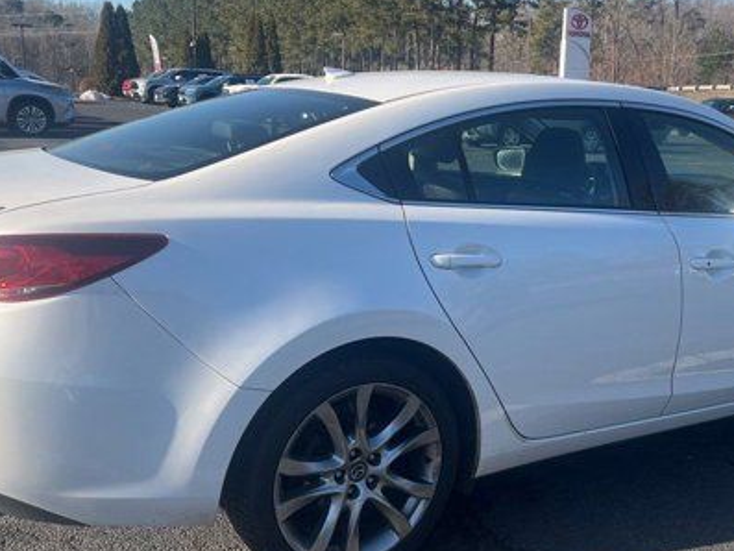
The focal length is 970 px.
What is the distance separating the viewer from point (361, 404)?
2943 millimetres

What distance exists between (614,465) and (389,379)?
5.10ft

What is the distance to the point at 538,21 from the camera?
7049cm

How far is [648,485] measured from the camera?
3833 mm

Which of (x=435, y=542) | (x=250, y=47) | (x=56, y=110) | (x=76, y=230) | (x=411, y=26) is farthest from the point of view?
(x=250, y=47)

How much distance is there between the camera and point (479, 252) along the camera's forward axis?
3.07 meters

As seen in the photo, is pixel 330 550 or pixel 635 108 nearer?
pixel 330 550

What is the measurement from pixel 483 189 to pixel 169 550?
1613mm

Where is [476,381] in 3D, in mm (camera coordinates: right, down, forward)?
(349, 339, 3087)

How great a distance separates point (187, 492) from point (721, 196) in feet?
7.84

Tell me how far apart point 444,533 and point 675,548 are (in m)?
0.81

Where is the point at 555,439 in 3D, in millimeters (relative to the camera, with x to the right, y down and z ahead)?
(659, 571, 3357)

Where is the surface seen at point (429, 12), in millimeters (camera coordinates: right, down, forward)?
(3356, -13999, 51458)

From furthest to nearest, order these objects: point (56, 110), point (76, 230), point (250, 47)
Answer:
point (250, 47), point (56, 110), point (76, 230)

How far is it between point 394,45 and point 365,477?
59368 mm

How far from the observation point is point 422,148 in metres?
3.20

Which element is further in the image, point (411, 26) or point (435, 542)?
point (411, 26)

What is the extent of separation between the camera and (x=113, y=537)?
342 centimetres

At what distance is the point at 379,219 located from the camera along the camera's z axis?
2985mm

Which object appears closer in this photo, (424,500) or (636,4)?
(424,500)

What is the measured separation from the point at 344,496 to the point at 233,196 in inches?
38.5

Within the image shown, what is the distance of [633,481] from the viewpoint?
12.7 feet

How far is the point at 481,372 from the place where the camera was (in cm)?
309
